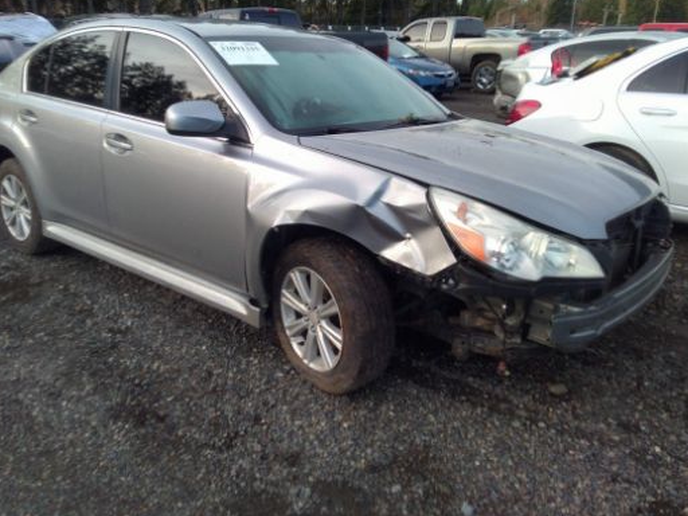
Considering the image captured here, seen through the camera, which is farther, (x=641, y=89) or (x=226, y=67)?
(x=641, y=89)

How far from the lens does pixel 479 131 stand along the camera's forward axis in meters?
3.38

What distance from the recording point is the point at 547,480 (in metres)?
2.29

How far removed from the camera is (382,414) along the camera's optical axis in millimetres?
2655

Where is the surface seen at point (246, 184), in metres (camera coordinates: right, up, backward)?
(-0.44, 0.33, -2.76)

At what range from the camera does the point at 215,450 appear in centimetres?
242

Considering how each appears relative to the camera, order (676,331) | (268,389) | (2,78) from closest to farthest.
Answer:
1. (268,389)
2. (676,331)
3. (2,78)

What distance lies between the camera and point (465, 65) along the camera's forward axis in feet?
52.1

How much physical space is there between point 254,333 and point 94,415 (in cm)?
95

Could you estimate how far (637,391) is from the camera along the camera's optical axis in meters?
2.85

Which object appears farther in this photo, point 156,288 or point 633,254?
point 156,288

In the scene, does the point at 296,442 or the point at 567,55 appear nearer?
the point at 296,442

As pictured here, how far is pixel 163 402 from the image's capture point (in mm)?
2712

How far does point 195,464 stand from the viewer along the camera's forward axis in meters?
2.35

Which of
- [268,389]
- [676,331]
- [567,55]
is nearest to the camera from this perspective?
[268,389]

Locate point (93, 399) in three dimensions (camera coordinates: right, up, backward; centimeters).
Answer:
(-112, -63, -272)

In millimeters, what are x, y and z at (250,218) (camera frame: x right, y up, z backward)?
(-425, 181, -2760)

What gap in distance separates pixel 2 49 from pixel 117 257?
4.57 metres

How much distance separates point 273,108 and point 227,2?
40.0m

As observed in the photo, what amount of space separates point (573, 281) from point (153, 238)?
2.12 m

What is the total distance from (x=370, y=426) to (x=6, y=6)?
118 feet

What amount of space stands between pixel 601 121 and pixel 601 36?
4.53m

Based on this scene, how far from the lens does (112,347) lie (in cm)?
316
